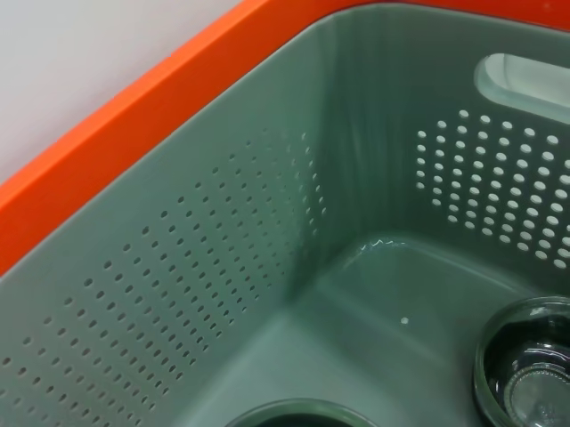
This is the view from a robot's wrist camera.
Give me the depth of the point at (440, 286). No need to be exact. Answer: 0.33 m
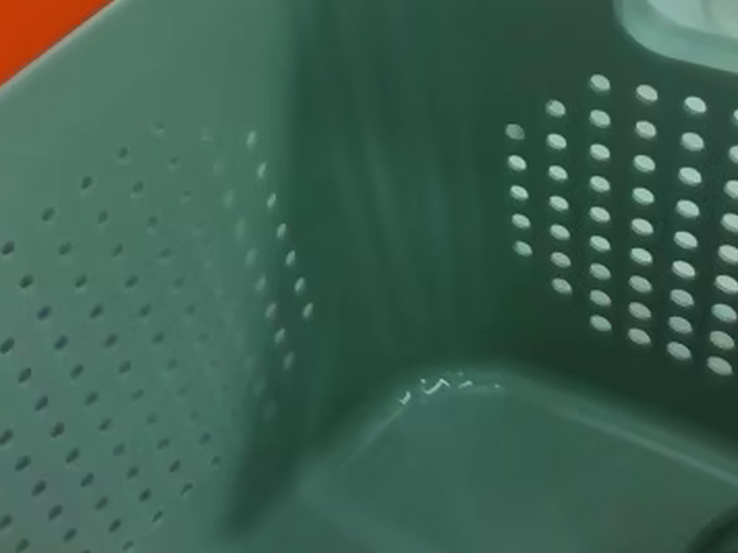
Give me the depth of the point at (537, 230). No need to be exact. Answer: 0.32 m
